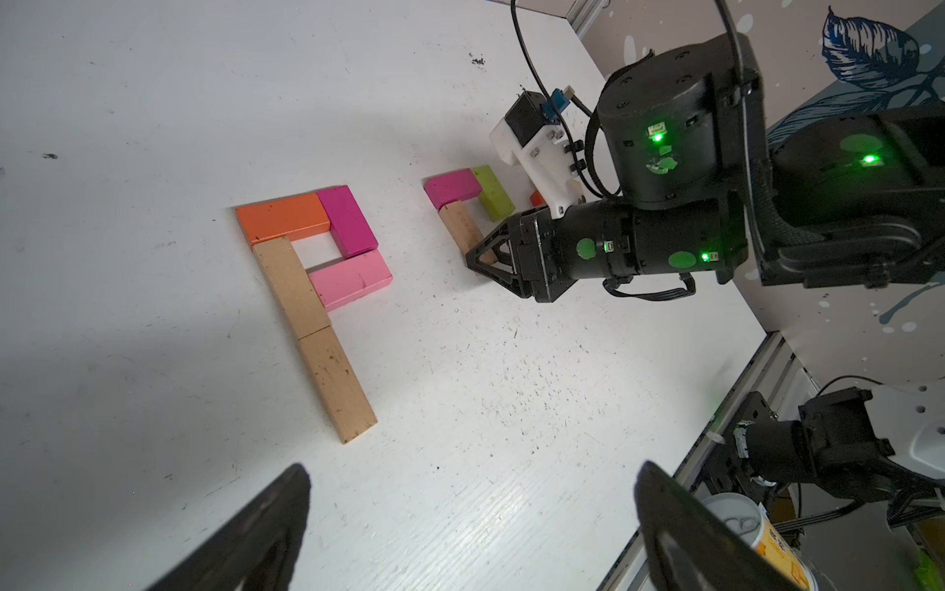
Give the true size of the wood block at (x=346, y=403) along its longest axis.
Maybe 7.4cm.
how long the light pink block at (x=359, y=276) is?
I'd say 5.7cm.
